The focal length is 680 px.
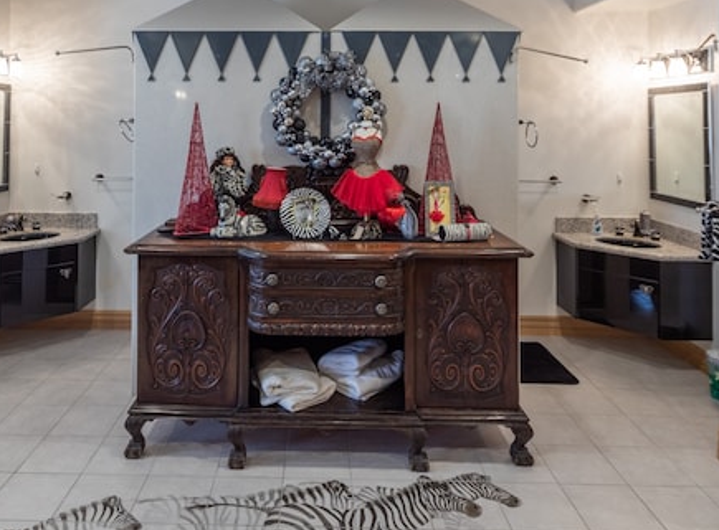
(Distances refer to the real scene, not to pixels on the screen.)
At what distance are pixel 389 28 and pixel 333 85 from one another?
47cm

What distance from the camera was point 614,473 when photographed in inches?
127

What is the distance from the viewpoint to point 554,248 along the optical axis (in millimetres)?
5610

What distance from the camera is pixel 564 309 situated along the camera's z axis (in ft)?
18.0

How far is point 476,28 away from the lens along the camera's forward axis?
3.87 m

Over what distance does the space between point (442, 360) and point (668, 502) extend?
111 cm

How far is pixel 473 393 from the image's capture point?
10.6 feet

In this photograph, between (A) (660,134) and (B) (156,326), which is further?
(A) (660,134)

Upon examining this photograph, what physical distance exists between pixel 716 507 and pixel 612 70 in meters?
3.65

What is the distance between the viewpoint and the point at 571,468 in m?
3.25

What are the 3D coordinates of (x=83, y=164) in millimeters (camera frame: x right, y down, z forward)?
(-2237, -816, 5428)

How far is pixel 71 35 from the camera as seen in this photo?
210 inches

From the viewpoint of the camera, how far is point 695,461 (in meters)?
3.36

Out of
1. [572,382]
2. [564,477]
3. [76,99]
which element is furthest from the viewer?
[76,99]

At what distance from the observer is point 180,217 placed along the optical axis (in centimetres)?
343

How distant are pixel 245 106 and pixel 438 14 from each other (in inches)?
47.5

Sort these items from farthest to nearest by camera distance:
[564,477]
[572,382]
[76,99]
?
[76,99] → [572,382] → [564,477]

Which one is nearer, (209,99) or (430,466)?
(430,466)

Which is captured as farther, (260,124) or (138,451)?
(260,124)

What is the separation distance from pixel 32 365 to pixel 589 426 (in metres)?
3.68

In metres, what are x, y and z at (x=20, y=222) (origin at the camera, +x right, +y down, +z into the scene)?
(-2.65, -0.34, 5.20)

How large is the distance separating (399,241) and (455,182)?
2.54 feet

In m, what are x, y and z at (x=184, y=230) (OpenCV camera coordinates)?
(-0.89, -0.18, 3.41)
